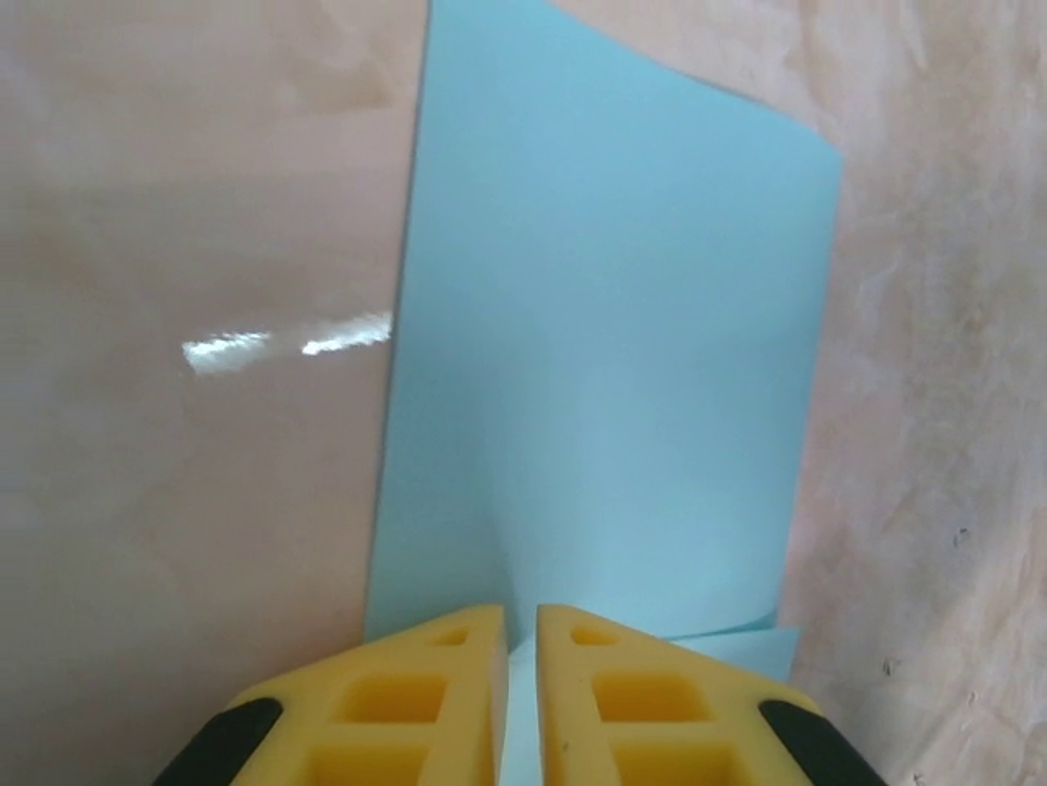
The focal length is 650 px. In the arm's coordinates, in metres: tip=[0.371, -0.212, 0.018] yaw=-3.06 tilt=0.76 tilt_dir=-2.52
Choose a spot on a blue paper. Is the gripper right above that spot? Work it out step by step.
Blue paper: at (615, 257)
Where the gripper would land: (506, 626)
Gap right in the image ≈ 0.020 m
Gap up in the image ≈ 0.056 m
Image right, in the arm's axes = (cos(yaw), sin(yaw)) = (cos(-3.06), sin(-3.06)) = (-0.997, -0.082)
Image up, in the arm's axes = (-sin(yaw), cos(yaw)) = (0.082, -0.997)
Move = gap right × image right + gap up × image up = 0.020 × (-0.997, -0.082) + 0.056 × (0.082, -0.997) = (-0.015, -0.057) m
Target = tip + move = (0.371, -0.212) + (-0.015, -0.057) = (0.356, -0.269) m
Distance to move = √((-0.015)² + (-0.057)²) = 0.059 m
Lined up (within 0.02 m)? 0.059 ≥ 0.02, so no
